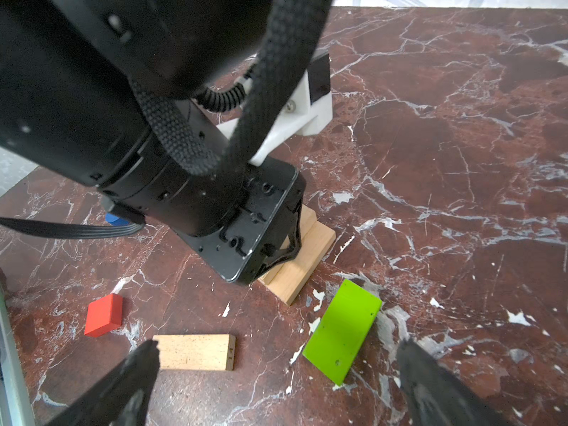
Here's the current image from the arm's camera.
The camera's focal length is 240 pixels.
### Estimate how far from the lens the loose wood bar at (194,352) is. Tell me briefly.
Looks like 19.8 cm.

### The spot at (398,202) is how far from the lime-green bar at (344,331)? Tell me briefly.
Estimated: 13.3 cm.

### The spot at (335,187) is it farther from camera than the lime-green bar at (344,331)? True or false?
true

### Compare the depth of the spot at (518,178) and the spot at (392,129). Which is farther? Tell me briefly.
The spot at (392,129) is the farther one.

### Find the depth of the spot at (63,202). Tell me briefly.
Looks like 37.5 cm.

### Estimate how far from the lens the spot at (429,152) is. Tell me briefly.
26.1 cm, roughly.

### Looking at this photo, what's the depth of the spot at (398,202)? Tell me briefly.
Around 24.0 cm.

### How far away does the spot at (165,64) sit from the point where this was shot? Tell me briefly.
It's 5.8 cm away.

